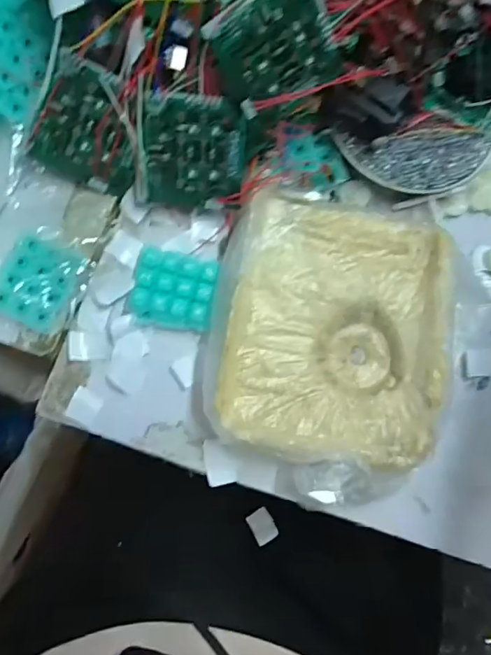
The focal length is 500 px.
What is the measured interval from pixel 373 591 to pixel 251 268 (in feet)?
0.952

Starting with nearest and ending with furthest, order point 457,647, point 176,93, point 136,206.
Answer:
point 176,93
point 136,206
point 457,647

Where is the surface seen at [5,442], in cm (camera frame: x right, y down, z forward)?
(-37.1, 17.8, 78.1)

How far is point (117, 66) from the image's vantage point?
315mm

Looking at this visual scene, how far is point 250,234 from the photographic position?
0.347 meters

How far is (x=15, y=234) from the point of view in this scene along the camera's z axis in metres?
0.348

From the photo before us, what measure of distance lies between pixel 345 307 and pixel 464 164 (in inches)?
5.86

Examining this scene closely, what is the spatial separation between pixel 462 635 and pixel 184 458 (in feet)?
2.255

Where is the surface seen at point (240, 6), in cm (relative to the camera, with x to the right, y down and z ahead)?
(-0.3, -18.8, 29.5)

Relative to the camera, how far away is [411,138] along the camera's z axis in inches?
15.01

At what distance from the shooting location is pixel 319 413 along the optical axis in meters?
0.338

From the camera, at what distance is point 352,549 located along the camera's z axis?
0.442 meters

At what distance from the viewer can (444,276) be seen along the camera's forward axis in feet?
1.153

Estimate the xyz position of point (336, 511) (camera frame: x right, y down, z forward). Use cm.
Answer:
(6.4, 13.0, 35.6)

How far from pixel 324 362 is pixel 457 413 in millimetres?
113

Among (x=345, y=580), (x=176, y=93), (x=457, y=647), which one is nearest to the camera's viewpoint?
(x=176, y=93)

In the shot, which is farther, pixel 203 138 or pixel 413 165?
pixel 413 165

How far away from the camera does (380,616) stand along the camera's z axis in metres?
0.411

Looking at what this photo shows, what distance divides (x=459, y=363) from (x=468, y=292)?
0.178 ft

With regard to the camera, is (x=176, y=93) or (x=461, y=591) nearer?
(x=176, y=93)

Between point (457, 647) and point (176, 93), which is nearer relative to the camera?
point (176, 93)

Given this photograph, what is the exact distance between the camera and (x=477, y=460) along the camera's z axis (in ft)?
1.234

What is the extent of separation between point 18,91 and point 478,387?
393 mm
